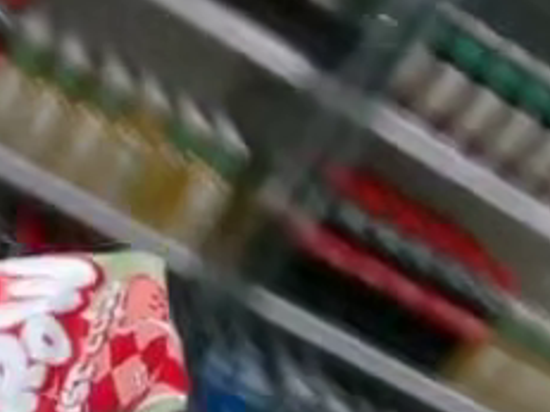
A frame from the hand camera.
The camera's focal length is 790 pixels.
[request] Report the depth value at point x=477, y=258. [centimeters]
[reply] Approx. 149.0 cm.
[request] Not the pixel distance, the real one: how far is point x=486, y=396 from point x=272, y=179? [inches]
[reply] Approx. 24.7 in.
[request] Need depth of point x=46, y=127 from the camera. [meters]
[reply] Approx. 1.211 m.
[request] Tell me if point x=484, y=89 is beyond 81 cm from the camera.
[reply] Yes.
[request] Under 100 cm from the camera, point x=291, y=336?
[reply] No.
